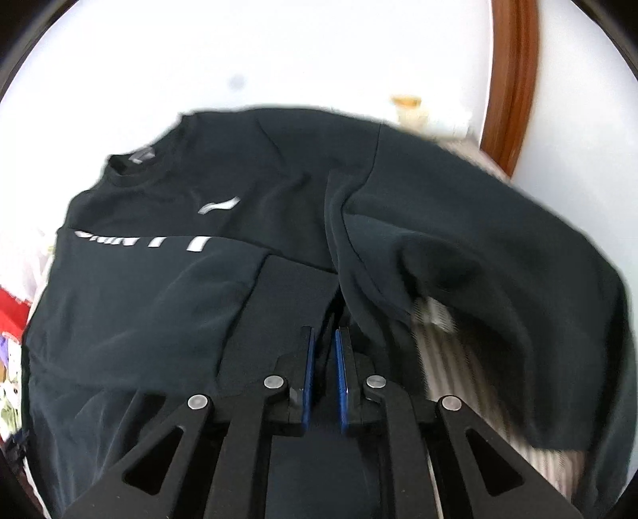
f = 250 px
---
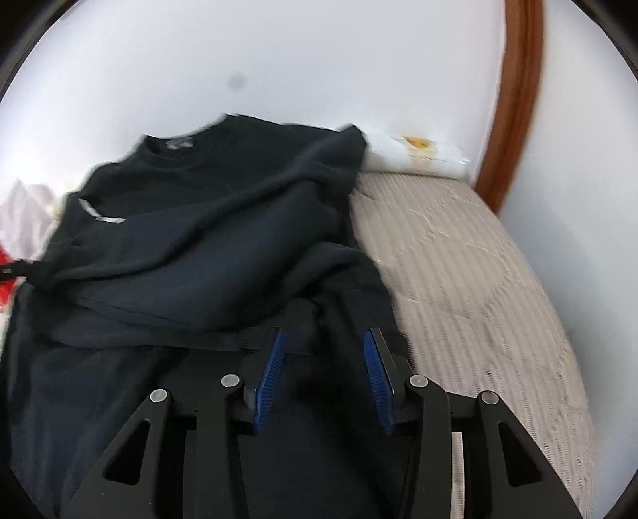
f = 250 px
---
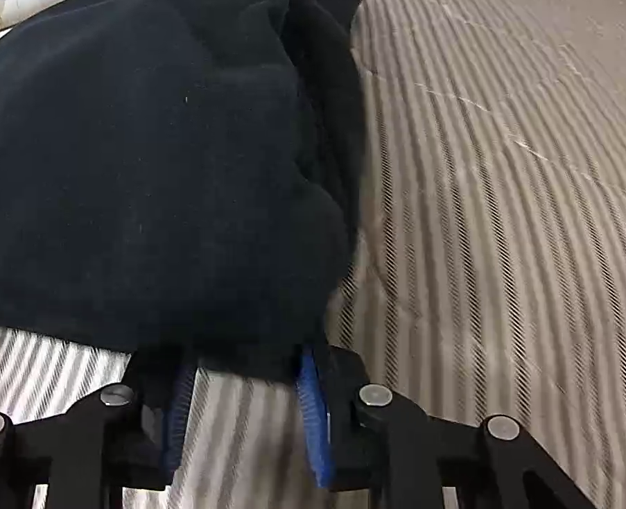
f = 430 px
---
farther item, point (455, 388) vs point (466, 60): point (466, 60)
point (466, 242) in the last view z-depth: 16 cm
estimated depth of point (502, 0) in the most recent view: 29 cm
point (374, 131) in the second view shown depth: 35 cm
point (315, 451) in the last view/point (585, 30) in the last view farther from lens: point (585, 30) in the last view
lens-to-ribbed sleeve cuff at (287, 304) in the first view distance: 16 cm
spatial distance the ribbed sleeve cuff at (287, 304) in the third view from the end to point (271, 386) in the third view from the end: 8 cm
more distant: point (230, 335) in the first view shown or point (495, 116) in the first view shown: point (495, 116) in the first view shown
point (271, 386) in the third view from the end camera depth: 7 cm
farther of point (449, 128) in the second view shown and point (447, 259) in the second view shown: point (449, 128) in the second view shown
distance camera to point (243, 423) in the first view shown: 6 cm
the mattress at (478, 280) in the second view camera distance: 21 cm
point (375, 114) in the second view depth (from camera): 33 cm
